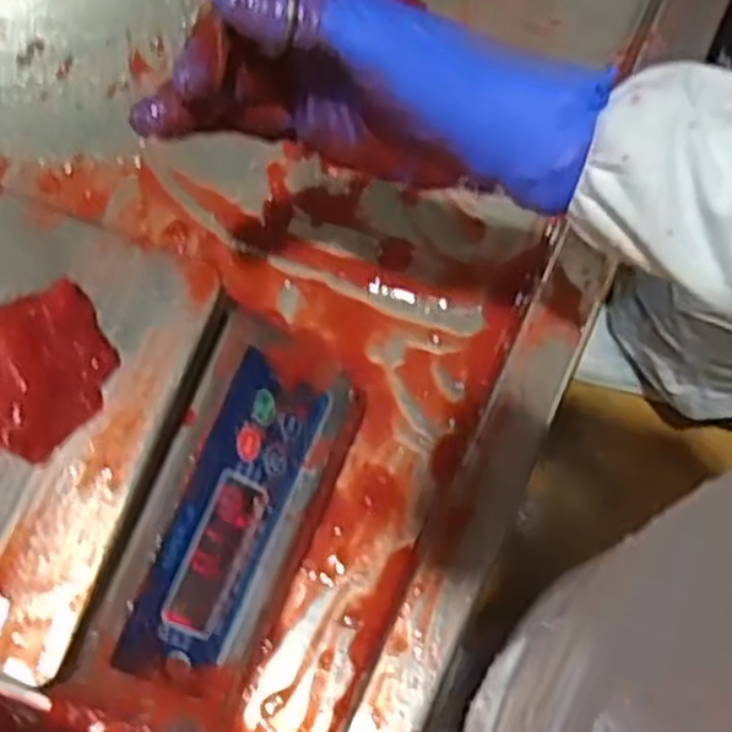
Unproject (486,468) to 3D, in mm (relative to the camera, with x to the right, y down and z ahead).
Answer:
(67, 61, 537)

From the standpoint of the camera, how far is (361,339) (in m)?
0.607

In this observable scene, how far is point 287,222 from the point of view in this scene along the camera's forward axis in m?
0.628

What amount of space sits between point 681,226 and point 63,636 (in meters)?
0.323

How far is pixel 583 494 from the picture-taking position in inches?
55.68

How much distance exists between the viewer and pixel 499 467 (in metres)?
0.538

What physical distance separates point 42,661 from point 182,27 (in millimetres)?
450

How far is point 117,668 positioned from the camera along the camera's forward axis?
45.5 cm

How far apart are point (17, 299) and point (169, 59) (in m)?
0.265

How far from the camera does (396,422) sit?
0.586 metres

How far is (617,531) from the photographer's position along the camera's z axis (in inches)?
55.68

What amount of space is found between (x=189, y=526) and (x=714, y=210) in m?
0.287

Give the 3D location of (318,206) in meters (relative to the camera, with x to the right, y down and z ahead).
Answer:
(-0.032, -0.096, 0.628)

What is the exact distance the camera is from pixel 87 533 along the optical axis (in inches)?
17.41

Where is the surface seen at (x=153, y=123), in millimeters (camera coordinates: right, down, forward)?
(-90, -97, 414)

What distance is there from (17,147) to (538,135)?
1.307 ft

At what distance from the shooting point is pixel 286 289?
2.022 feet
